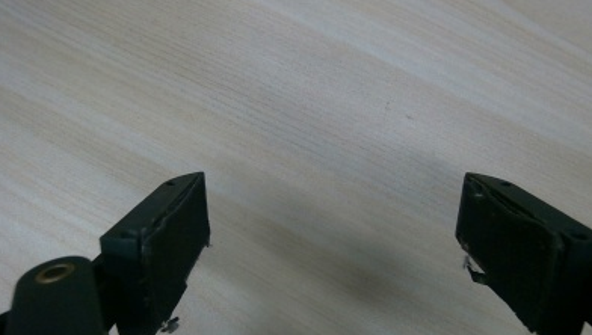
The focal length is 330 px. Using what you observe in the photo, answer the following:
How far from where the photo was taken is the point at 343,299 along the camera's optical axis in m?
0.123

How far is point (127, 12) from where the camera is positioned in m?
0.145

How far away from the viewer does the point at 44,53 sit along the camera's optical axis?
14.1cm

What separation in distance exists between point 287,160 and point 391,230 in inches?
1.95

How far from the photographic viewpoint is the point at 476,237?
0.085 m

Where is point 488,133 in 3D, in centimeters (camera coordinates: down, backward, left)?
(-1.4, -13.4, -8.0)

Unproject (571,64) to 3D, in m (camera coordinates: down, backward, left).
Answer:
(-0.045, -0.139, -0.120)

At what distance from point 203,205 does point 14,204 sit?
9.2 centimetres

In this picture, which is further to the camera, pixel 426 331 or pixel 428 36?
pixel 428 36

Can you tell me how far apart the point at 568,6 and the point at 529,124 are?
0.060 m

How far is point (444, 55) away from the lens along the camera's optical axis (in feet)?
0.460

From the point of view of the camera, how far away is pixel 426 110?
0.136 m

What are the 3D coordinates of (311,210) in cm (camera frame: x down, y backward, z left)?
(1.7, -12.9, -0.6)

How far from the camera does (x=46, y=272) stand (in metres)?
0.062

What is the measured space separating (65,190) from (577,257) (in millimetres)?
160

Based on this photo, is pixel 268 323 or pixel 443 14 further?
pixel 443 14

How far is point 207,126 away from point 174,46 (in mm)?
39

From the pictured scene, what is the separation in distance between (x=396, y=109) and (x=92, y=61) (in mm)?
130

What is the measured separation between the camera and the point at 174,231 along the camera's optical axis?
7.5 centimetres

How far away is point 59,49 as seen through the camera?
14.2 centimetres
